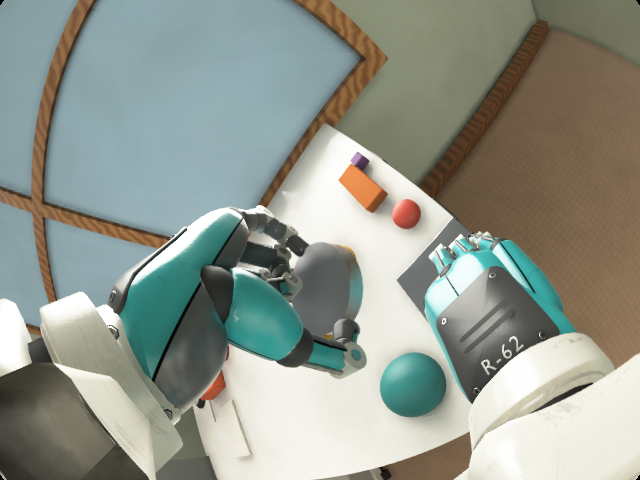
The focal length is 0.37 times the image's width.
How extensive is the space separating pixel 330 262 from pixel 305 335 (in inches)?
1.61

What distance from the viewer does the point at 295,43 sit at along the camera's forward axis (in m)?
0.482

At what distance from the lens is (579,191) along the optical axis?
0.569 metres

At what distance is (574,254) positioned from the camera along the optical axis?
0.568 meters

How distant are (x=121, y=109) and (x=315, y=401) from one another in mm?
846

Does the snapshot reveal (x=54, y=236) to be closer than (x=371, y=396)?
No

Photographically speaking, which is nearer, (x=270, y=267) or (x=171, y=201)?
(x=270, y=267)

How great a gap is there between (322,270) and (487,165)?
1.224 metres

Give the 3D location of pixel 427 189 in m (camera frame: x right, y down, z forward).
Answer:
(0.532, -0.250, 1.086)

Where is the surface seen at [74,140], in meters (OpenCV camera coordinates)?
(-0.665, -0.270, 0.359)

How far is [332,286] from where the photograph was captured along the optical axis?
0.332ft

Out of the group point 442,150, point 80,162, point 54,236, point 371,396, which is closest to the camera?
point 371,396

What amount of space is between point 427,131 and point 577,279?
938 millimetres

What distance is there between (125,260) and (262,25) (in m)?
0.871

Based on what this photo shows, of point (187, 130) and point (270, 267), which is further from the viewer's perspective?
point (187, 130)

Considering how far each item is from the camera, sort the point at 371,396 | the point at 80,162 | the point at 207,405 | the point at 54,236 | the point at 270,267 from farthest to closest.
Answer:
the point at 207,405, the point at 54,236, the point at 80,162, the point at 371,396, the point at 270,267

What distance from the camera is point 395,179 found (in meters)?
0.432

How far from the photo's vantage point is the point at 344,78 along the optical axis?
0.602 m

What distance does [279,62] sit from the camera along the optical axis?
50.5 cm

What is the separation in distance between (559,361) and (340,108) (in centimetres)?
74.3

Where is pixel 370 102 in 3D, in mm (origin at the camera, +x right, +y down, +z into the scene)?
(185, -502, 762)

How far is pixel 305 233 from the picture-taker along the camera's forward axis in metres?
0.592

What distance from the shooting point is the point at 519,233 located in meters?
0.779
